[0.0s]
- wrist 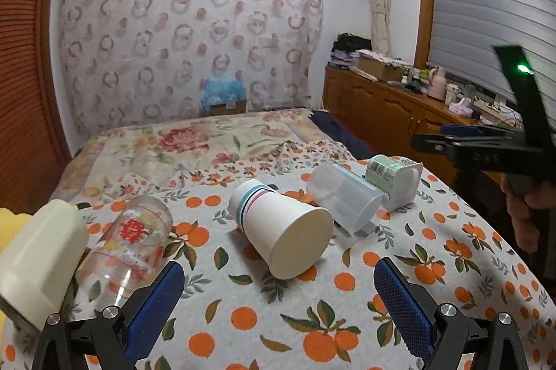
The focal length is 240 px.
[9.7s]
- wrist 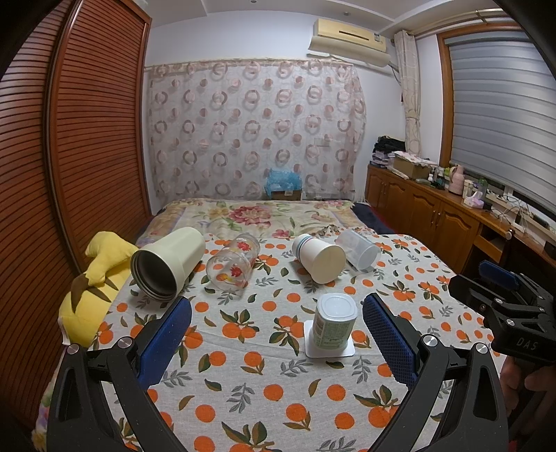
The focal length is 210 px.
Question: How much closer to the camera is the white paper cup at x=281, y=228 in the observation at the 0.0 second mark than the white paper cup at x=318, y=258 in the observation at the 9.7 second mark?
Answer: 0.156 metres

